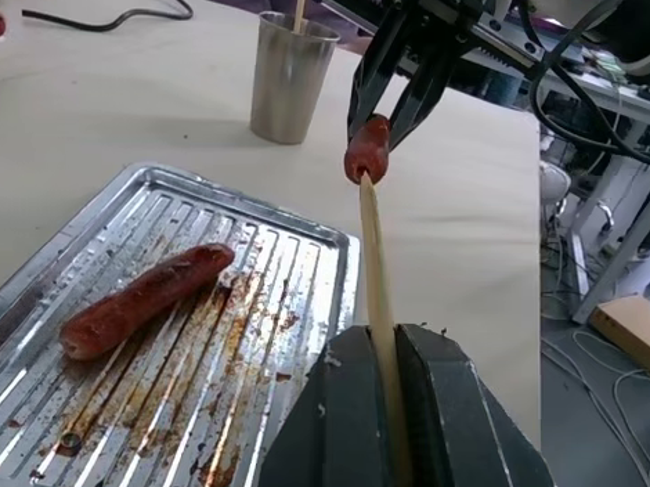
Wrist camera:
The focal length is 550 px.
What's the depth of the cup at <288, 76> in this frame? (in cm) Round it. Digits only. 42
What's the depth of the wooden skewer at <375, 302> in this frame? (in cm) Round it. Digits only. 10
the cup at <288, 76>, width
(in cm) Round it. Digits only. 5
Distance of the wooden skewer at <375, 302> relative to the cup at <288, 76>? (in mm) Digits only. 363
